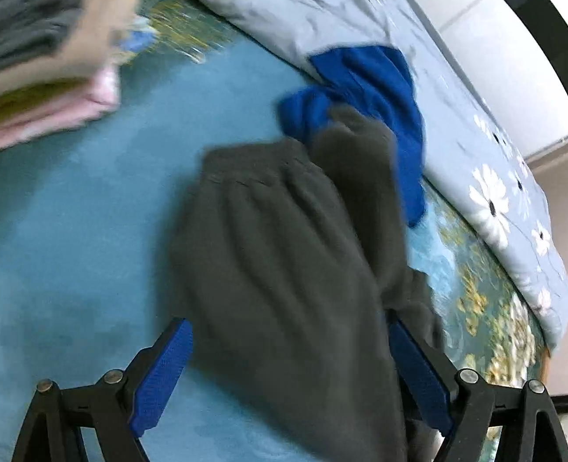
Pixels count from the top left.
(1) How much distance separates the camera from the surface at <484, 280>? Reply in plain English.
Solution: The surface at <484, 280> lies at roughly 47.2 cm from the camera.
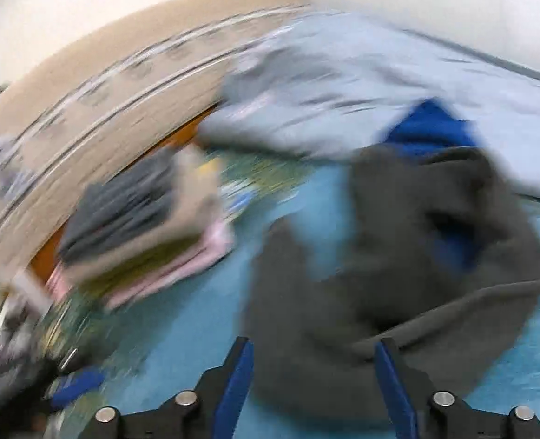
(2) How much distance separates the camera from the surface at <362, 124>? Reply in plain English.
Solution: The surface at <362, 124> lies at roughly 53.6 cm from the camera.
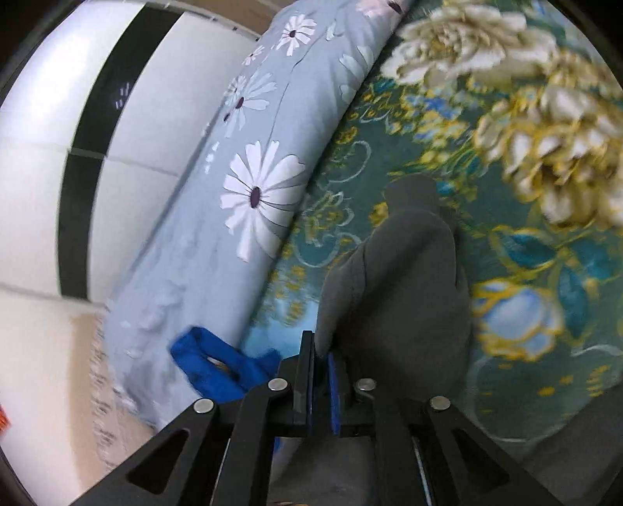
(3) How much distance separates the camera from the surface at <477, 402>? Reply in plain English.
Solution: The surface at <477, 402> lies at roughly 14.7 cm from the camera.
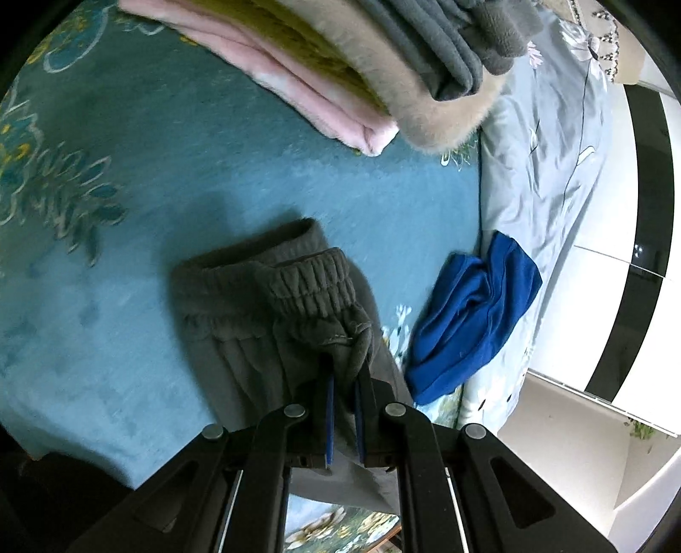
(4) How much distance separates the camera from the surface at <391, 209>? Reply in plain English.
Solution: The surface at <391, 209> lies at roughly 28.2 cm from the camera.
